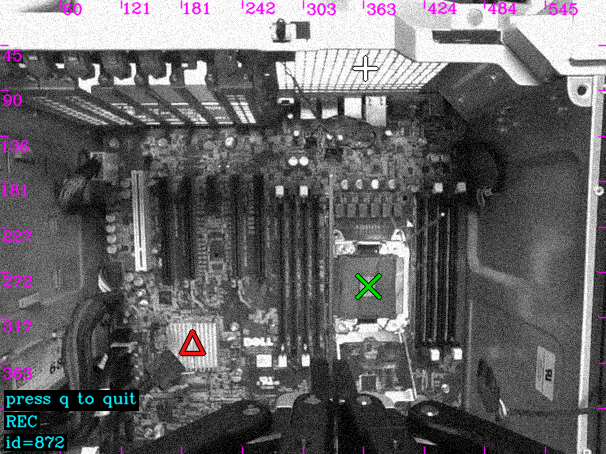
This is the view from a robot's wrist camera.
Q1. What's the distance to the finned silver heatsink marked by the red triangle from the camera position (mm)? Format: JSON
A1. {"answer_mm": 334}

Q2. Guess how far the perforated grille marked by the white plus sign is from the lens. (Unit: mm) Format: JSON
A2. {"answer_mm": 245}

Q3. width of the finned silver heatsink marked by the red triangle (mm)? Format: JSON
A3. {"answer_mm": 44}

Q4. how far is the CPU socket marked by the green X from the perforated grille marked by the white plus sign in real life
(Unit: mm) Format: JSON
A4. {"answer_mm": 185}

